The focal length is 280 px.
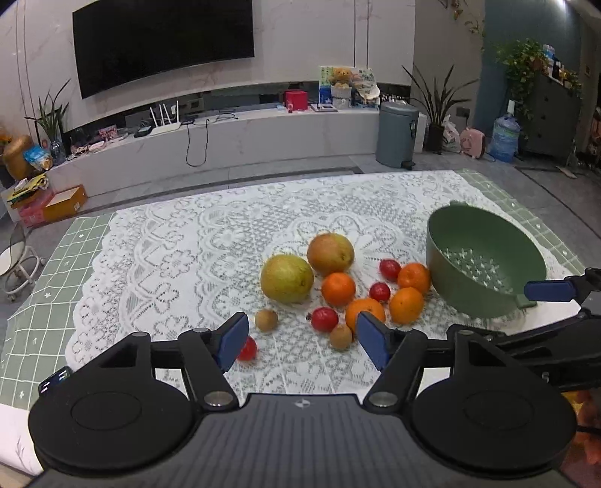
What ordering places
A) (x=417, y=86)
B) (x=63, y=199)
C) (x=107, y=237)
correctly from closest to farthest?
(x=107, y=237) < (x=63, y=199) < (x=417, y=86)

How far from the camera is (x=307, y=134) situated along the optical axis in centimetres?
170.6

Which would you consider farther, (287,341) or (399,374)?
(287,341)

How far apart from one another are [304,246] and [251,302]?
0.449ft

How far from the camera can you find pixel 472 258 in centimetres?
41.8

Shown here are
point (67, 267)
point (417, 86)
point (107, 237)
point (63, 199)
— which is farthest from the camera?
point (417, 86)

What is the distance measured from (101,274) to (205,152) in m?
1.41

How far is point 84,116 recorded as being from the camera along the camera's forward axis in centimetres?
142.0

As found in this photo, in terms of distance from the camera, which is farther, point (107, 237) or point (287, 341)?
point (107, 237)

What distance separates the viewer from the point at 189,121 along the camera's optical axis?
1593 mm

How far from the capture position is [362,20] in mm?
1439

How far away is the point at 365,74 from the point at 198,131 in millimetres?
1225

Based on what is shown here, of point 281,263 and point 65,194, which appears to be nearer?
point 281,263

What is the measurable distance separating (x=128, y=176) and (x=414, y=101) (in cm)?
220.8

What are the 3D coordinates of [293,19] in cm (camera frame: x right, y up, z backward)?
(-5.1, 152.4, -137.9)

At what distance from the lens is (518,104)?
175.6cm

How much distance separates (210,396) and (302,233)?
43.0 centimetres

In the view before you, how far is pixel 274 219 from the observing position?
0.52 metres

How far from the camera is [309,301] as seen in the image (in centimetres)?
37.0

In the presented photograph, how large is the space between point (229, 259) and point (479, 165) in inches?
86.50

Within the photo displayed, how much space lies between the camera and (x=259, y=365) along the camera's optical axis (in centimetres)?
29.7

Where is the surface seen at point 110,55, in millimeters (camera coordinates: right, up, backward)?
(-1233, 1258, -1149)

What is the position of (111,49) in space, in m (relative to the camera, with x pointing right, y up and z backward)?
(-1.223, 1.291, -1.123)
